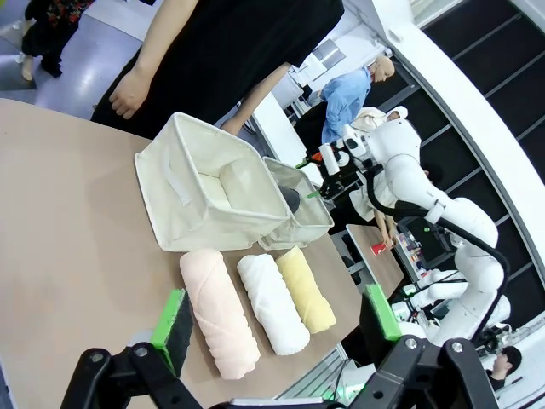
Input: From the image, estimate how long the white towel near (273, 306) really is. In mm, please. Tell me briefly.
Output: A ruler laid along the white towel near (273, 306) would read about 210 mm.
Input: How much is the width of the white towel near (273, 306), in mm? Tell me briefly.
Output: Measured across, the white towel near (273, 306) comes to 77 mm.
Input: From where this photo was taken, how far away is the pale pink towel near (216, 304), in mm? Tell me briefly.
Output: The depth of the pale pink towel near (216, 304) is 456 mm.
